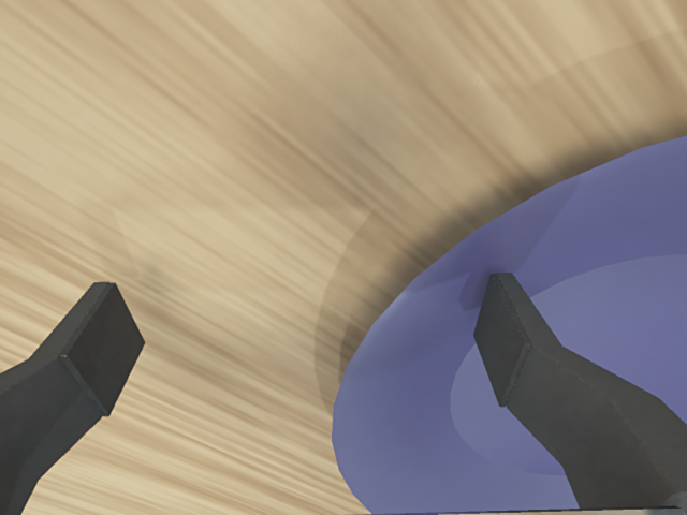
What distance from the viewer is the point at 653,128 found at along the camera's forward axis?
0.100 m

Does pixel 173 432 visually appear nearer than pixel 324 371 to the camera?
No

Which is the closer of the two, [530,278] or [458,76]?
[458,76]

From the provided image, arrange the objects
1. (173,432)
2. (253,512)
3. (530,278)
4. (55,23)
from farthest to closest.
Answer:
(253,512), (173,432), (530,278), (55,23)

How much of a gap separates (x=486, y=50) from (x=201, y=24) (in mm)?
66

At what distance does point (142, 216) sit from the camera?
0.114 meters

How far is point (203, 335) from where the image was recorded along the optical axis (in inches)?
5.49

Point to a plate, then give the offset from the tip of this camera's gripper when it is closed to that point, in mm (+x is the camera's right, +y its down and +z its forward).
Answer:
(587, 292), offset (87, -3, 15)

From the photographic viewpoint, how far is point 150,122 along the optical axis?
0.100 metres

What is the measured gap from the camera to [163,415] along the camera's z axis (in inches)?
6.47

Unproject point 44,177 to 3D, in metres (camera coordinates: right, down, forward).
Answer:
(-0.083, -0.022, 0.108)

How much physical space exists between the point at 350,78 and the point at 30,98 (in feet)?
0.263

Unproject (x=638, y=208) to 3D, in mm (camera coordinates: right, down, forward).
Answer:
(73, -12, 96)

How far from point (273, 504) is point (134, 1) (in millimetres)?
221

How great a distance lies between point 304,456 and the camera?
0.180 meters

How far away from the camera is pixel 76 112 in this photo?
0.323ft

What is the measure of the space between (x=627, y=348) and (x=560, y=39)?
10.6cm

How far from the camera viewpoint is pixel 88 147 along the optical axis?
0.339 ft
